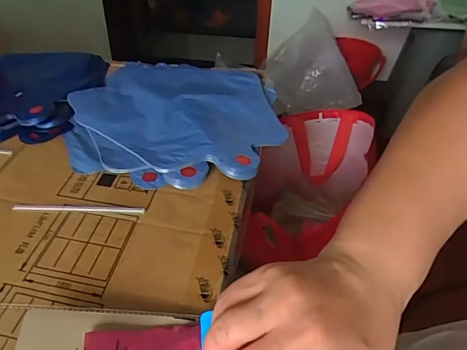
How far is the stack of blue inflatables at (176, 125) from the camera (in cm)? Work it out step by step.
Opposite edges: (73, 122), (288, 132)
Actual span ≈ 25.9 cm
Apparent span = √((288 − 73)² + (132 − 122)²) = 215 px
Focal length ≈ 400 px
Depth = focal length × actual span / apparent span = 400 × 25.9 / 215 = 48.2 cm
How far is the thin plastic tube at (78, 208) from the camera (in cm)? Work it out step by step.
Opposite edges: (13, 206), (145, 211)
Actual span ≈ 12.1 cm
Apparent span = √((145 − 13)² + (211 − 206)²) = 132 px
Depth = focal length × actual span / apparent span = 400 × 12.1 / 132 = 36.7 cm
